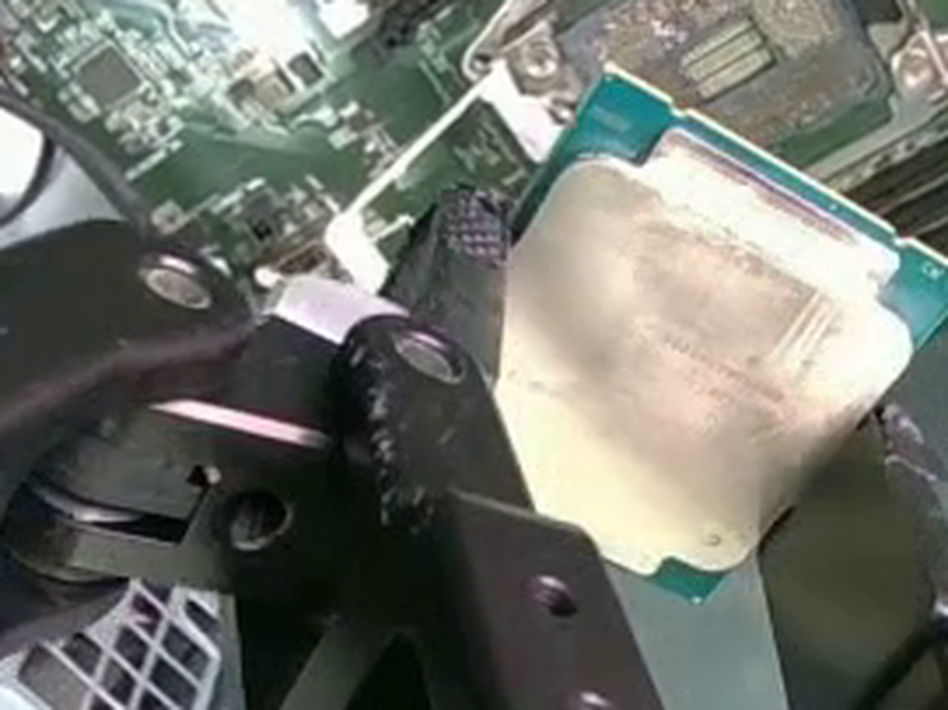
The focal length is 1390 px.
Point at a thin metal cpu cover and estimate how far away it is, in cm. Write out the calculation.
Pixel: (711, 316)
Edges: (515, 249), (835, 444)
Span in pixels = sqrt((835 - 515)^2 + (444 - 249)^2) = 375 px
Actual span: about 4.1 cm
Distance from the camera = focal length * actual span / span in pixels = 1390 * 4.1 / 375 = 15.2 cm
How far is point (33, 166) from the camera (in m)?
0.344
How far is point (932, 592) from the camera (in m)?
0.127
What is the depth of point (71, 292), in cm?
9.7
